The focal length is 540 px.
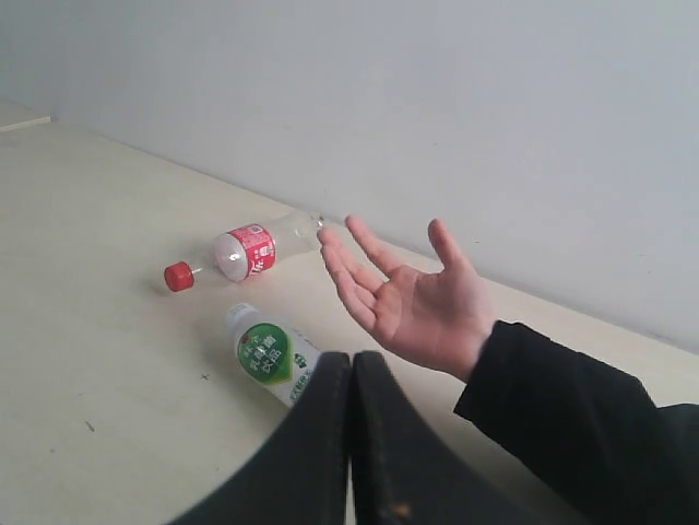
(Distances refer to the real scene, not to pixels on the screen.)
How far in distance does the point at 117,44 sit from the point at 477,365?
0.79 meters

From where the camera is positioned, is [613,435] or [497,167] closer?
[613,435]

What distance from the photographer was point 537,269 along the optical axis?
2.389 feet

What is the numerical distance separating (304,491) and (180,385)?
1.562 ft

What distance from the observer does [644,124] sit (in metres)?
0.60

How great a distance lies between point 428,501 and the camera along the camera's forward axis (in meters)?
0.06

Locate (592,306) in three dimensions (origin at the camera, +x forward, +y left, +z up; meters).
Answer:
(0.718, -0.323, -0.087)

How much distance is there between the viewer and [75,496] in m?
0.40

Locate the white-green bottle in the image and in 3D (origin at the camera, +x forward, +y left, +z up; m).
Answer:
[270, 353], at (0.483, 0.070, -0.101)

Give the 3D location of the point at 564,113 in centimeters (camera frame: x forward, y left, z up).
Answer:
(63.0, -25.1, 14.9)

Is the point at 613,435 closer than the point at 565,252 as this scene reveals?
Yes

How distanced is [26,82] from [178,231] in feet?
1.75

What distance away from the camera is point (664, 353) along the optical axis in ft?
2.18

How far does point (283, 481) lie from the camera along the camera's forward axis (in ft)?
0.23

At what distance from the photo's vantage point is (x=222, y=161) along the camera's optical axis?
0.89m

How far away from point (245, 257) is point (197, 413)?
7.86 inches

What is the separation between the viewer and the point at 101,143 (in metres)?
0.95

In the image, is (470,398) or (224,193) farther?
(224,193)
